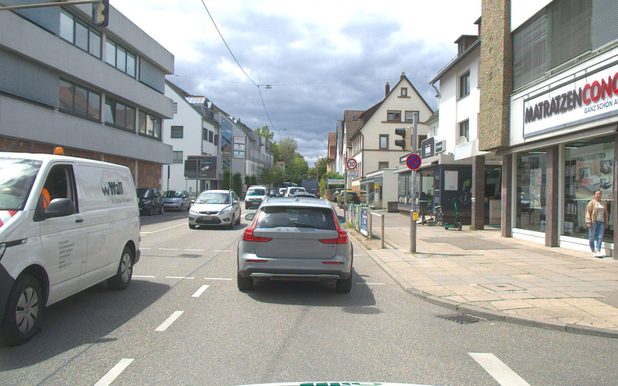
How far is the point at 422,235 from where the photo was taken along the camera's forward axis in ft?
60.8

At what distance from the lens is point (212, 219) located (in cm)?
2074

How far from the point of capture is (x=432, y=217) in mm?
24803

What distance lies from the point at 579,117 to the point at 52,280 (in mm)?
11885

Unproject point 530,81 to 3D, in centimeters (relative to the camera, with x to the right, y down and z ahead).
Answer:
(652, -311, 1562)

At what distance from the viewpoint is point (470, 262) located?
1148 cm

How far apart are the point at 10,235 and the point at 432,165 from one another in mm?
22926

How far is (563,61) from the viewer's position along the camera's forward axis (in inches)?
539

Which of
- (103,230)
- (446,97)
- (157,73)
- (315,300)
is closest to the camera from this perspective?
(103,230)

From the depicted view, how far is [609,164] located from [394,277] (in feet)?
21.1

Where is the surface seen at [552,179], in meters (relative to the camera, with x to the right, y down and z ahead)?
(6.71, -0.27, 14.62)

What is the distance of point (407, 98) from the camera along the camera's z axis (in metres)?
57.0

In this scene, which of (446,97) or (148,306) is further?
(446,97)

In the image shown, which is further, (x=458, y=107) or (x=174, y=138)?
(x=174, y=138)

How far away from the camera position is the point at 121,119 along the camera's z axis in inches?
1363

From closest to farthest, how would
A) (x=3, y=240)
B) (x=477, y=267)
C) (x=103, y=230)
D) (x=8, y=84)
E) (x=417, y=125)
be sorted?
(x=3, y=240), (x=103, y=230), (x=477, y=267), (x=8, y=84), (x=417, y=125)

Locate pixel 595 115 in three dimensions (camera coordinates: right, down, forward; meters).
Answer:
(6.42, -1.62, 11.87)

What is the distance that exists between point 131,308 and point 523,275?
23.1ft

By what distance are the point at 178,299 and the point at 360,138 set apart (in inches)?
2057

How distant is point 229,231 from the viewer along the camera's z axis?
1950 centimetres

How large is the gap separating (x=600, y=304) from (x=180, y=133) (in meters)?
71.3

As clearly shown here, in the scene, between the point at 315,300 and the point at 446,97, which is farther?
the point at 446,97

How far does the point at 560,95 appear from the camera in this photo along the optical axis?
13500 millimetres
